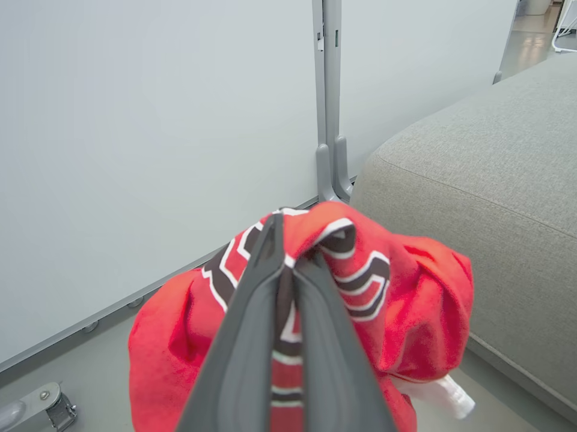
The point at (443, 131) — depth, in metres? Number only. 0.518
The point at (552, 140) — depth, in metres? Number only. 0.443
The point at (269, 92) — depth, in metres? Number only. 0.623
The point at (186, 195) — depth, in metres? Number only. 0.609
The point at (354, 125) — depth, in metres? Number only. 0.835
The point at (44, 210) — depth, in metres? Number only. 0.460
